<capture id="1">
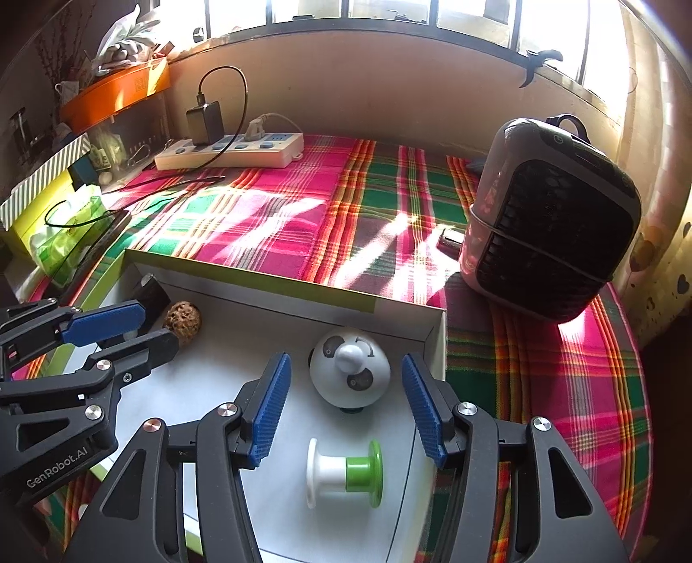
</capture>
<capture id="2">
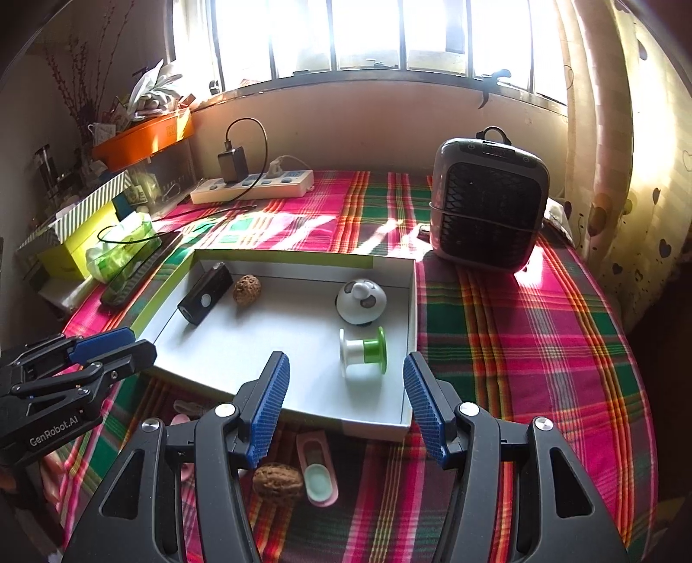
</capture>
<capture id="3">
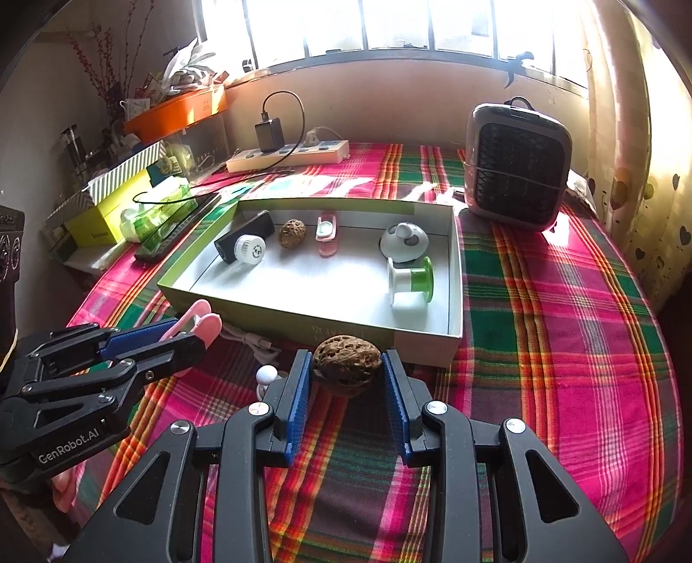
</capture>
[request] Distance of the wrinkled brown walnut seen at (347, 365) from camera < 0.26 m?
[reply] yes
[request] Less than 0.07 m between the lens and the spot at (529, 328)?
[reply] no
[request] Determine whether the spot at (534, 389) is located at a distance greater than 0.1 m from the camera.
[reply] yes
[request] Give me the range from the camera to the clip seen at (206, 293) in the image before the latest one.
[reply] approximately 0.236 m
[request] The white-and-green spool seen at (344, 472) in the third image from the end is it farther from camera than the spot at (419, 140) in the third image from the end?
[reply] no
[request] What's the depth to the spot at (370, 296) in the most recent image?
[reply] approximately 0.205 m
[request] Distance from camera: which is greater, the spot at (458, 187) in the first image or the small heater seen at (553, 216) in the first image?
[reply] the spot at (458, 187) in the first image
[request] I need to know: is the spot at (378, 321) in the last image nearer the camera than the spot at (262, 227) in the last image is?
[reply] yes
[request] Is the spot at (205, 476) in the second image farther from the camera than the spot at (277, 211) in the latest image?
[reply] no
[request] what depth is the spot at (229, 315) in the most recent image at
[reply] approximately 0.181 m
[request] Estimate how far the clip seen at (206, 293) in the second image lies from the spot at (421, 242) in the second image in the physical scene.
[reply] approximately 0.244 m
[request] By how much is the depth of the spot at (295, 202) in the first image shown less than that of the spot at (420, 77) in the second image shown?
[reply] 0.128 m
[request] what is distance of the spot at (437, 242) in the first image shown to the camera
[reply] approximately 0.222 m
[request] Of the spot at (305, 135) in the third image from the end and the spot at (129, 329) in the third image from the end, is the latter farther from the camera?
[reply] no
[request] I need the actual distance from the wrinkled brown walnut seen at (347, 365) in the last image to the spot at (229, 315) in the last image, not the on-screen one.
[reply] approximately 0.115 m
